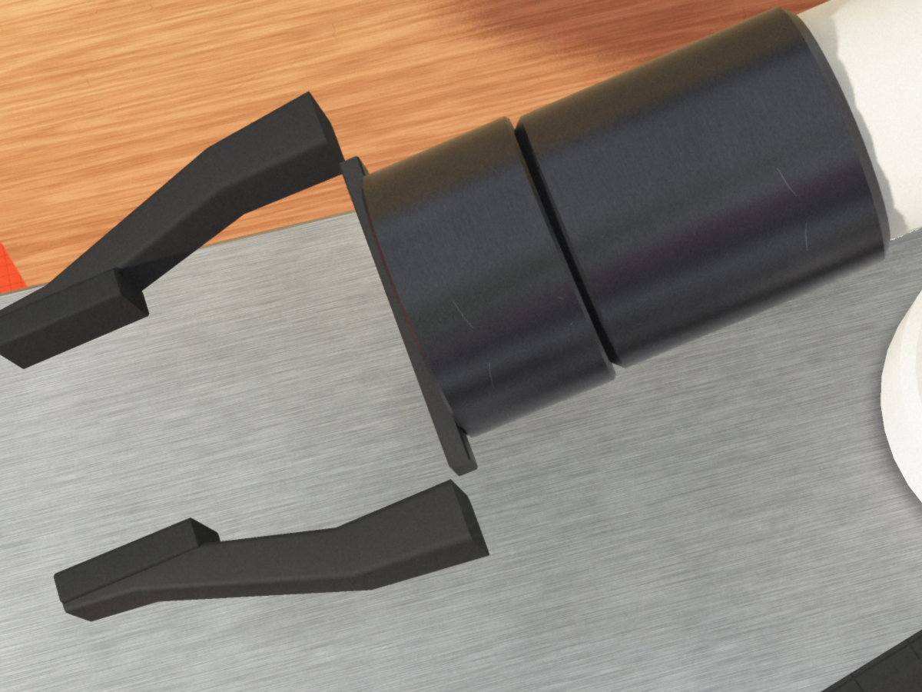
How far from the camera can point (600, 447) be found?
59.2 centimetres

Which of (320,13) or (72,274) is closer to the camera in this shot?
(72,274)

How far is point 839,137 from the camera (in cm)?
43.8

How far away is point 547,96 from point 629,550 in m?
0.504

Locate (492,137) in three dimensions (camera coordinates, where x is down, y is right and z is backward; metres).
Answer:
(-0.053, 0.008, -0.461)

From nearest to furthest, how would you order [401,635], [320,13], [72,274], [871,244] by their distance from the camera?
[871,244] → [72,274] → [401,635] → [320,13]

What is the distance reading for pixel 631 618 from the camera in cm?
57.2

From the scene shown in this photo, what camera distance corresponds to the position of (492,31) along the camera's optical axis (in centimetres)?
95.2

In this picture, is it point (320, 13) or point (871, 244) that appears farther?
point (320, 13)

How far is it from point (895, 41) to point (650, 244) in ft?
0.257

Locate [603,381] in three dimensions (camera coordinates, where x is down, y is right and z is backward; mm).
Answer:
(9, 37, -472)

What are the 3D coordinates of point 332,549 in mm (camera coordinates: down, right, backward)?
(52, -33, -459)

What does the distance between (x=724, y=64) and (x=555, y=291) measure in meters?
0.071

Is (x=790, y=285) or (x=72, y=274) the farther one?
(x=72, y=274)

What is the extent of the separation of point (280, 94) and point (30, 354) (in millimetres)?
468

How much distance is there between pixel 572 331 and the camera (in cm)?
45.0

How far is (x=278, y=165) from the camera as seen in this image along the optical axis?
49.4 cm

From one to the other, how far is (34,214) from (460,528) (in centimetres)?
61.8

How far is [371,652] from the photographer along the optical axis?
0.568 m

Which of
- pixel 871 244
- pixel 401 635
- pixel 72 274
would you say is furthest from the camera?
pixel 401 635

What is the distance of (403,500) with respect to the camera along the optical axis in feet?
1.503

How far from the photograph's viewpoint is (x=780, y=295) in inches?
18.20

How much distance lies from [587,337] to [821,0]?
0.621 metres
